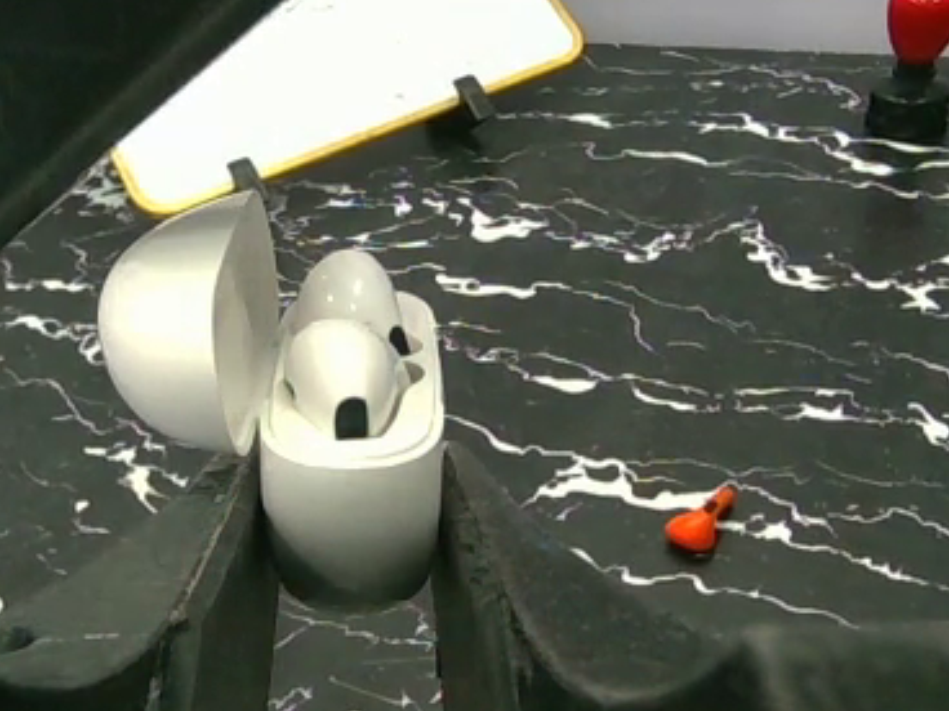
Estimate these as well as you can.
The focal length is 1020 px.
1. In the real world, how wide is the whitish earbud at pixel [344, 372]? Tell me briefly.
1.4 cm wide.
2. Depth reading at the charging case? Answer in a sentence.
Its depth is about 10.4 cm.
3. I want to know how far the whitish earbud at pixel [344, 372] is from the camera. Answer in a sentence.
The camera is 10.8 cm from the whitish earbud at pixel [344, 372].
